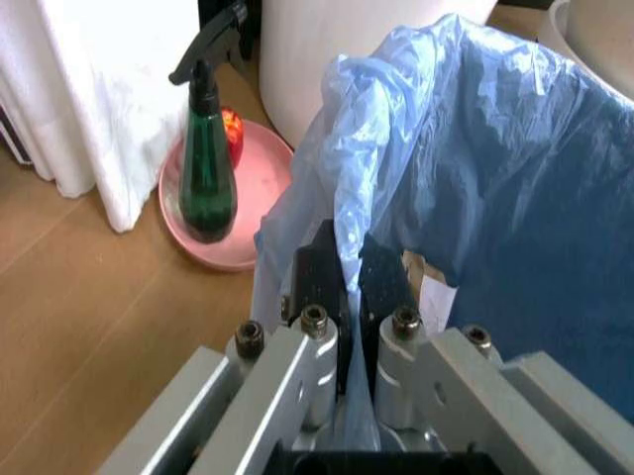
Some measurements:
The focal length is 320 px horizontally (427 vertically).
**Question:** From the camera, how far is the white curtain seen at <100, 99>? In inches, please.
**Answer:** I'd estimate 12.6 in.

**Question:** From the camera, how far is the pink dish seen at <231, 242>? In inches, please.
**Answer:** I'd estimate 17.8 in.

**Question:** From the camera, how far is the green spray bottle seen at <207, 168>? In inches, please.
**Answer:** I'd estimate 14.9 in.

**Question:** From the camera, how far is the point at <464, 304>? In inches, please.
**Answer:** I'd estimate 10.5 in.

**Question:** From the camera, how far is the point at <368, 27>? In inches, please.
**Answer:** I'd estimate 15.5 in.

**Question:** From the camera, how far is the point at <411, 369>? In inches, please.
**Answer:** I'd estimate 3.3 in.

